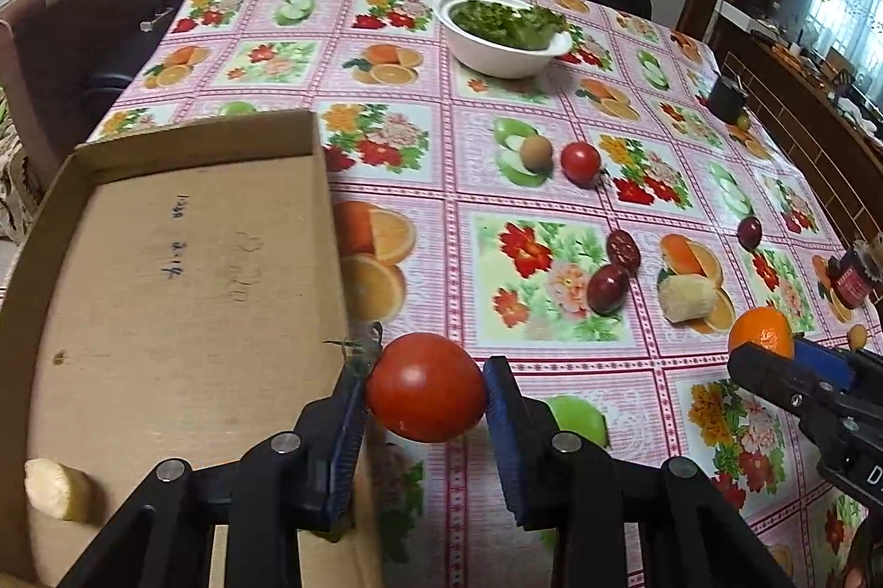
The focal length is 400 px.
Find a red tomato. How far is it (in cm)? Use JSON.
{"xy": [426, 386], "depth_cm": 9.9}
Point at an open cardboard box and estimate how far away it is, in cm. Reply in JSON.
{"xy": [182, 294], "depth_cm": 19.0}
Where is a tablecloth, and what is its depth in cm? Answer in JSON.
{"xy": [574, 339], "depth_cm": 20.8}
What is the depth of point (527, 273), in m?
0.233
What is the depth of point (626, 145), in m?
0.331
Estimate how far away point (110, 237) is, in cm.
20.6
